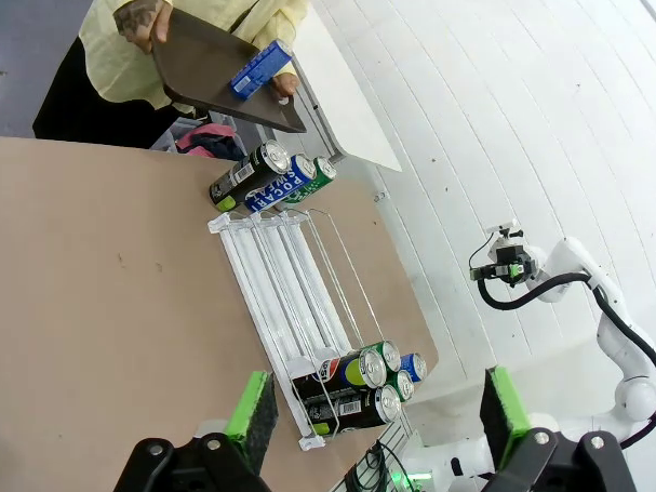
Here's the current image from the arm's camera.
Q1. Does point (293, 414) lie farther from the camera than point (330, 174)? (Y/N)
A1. N

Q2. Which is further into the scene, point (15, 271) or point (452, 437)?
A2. point (452, 437)

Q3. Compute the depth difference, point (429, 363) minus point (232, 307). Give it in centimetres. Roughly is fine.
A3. about 49 centimetres

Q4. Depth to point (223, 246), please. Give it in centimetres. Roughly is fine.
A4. about 59 centimetres

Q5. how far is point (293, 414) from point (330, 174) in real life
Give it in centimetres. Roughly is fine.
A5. about 41 centimetres

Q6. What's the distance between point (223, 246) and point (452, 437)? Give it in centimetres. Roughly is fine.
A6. about 210 centimetres

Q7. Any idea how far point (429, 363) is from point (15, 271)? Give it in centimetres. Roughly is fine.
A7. about 100 centimetres

